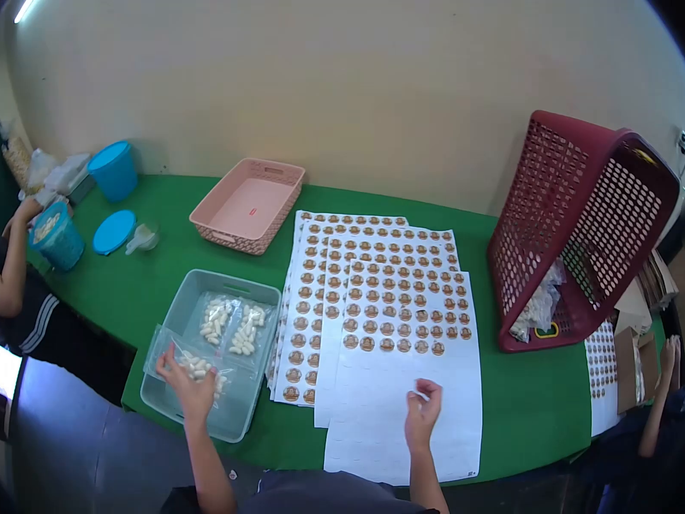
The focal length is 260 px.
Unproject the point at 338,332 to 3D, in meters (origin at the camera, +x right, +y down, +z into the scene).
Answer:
(-0.007, 0.161, 0.545)

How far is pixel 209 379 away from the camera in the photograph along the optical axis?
1.107 feet

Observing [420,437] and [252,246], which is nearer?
[420,437]

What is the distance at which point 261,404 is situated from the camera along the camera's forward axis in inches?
17.19

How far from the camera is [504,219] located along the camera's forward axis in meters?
0.58

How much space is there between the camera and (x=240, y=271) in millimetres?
622

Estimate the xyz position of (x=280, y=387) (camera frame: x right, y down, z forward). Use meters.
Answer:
(-0.118, 0.256, 0.459)

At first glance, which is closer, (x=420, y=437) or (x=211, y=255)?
(x=420, y=437)

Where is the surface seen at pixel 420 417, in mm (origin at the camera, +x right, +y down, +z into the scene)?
(123, 245, 334)

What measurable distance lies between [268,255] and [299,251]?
0.08m

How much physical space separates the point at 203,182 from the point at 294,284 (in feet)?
1.56

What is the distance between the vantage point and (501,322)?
1.709ft

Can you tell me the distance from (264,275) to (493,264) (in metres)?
0.60

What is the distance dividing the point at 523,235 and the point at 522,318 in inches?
8.45

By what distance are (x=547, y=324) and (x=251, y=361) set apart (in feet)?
2.41

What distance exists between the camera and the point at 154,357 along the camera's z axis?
363 mm

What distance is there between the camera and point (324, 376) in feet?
1.59

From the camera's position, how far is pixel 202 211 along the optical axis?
0.63 m

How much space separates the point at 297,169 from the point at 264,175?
0.397 feet

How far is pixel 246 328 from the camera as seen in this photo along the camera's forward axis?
51.5 centimetres
